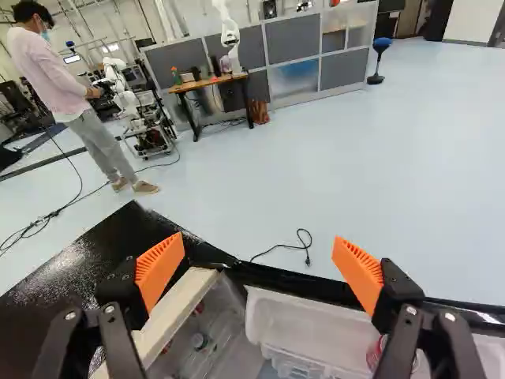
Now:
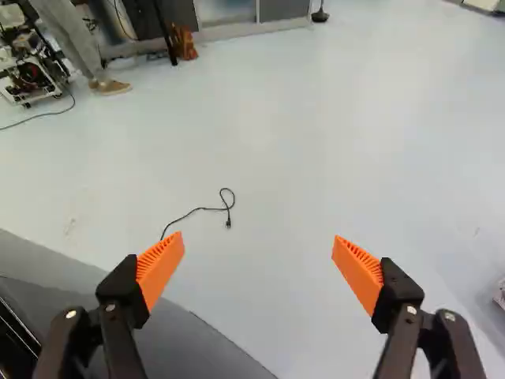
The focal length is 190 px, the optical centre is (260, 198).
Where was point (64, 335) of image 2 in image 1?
on the gripper
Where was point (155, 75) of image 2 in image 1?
[236, 136]
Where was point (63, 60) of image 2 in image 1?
[172, 126]
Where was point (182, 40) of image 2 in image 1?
[259, 110]
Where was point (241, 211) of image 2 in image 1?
[317, 250]
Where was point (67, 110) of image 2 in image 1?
[174, 162]
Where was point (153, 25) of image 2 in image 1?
[238, 101]
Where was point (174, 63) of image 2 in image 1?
[251, 127]
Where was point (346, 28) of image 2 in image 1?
[403, 85]
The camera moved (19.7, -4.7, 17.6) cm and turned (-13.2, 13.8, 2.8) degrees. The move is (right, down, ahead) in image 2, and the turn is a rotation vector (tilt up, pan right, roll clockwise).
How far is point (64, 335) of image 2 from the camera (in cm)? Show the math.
In image 1: it moves with the camera, so can't triangulate
Depth ≈ 8.8 cm
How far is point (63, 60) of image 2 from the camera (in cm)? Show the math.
In image 1: (172, 126)
Lens distortion: too large to triangulate
Depth ≈ 222.0 cm
